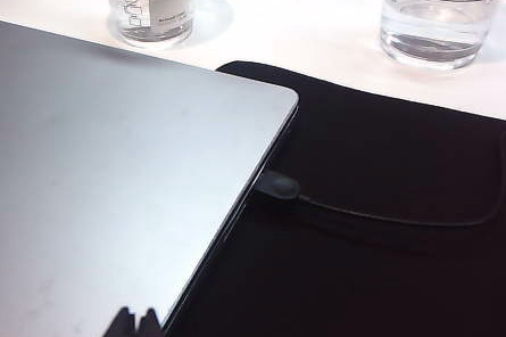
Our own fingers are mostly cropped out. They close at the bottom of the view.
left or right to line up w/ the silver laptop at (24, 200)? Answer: left
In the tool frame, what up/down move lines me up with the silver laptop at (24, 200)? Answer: down 7.0 cm
